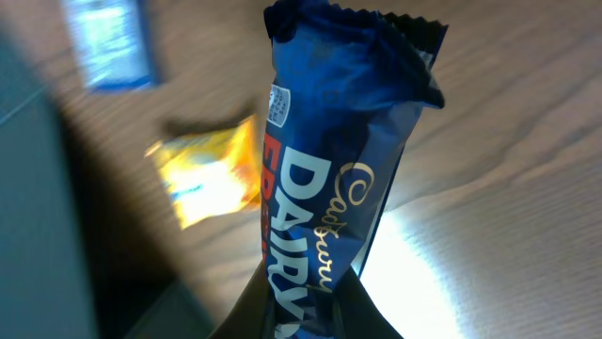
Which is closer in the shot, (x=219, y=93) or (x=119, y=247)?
(x=219, y=93)

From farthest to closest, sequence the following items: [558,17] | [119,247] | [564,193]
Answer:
[119,247] → [564,193] → [558,17]

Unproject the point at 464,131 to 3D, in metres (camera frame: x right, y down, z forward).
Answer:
(0.100, -0.022, 0.183)

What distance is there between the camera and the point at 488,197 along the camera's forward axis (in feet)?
0.628

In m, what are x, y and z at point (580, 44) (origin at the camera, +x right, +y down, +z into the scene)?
(0.152, -0.066, 0.163)

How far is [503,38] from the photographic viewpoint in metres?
0.167

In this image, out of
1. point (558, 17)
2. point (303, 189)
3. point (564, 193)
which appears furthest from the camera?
point (564, 193)

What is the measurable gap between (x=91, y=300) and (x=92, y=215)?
90 mm

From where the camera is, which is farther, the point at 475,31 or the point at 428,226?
the point at 428,226

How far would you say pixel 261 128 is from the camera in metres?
0.200

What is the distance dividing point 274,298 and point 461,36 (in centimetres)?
17.3

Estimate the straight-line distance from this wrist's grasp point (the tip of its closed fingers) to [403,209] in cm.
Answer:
12.8

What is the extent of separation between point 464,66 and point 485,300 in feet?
0.525

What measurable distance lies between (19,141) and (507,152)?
12.85 inches

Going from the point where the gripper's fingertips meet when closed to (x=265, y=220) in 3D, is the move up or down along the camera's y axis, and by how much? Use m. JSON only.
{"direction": "up", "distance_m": 0.023}

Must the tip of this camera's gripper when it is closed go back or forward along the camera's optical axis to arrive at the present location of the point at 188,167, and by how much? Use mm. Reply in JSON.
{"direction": "forward", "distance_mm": 88}

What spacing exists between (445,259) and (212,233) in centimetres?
16.7

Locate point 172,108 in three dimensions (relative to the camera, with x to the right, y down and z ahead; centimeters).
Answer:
(-8.5, -4.0, 20.6)

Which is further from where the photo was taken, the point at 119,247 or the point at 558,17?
the point at 119,247

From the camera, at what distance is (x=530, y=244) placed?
0.196 m

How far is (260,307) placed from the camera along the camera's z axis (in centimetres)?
6.6

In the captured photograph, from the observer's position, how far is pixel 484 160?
186mm

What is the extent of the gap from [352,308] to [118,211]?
0.751 feet

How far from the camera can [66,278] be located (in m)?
0.179

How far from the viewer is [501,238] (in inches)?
7.78

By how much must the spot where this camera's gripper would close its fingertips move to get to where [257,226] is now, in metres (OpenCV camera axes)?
(-0.029, 0.007, 0.126)

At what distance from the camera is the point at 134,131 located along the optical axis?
214 mm
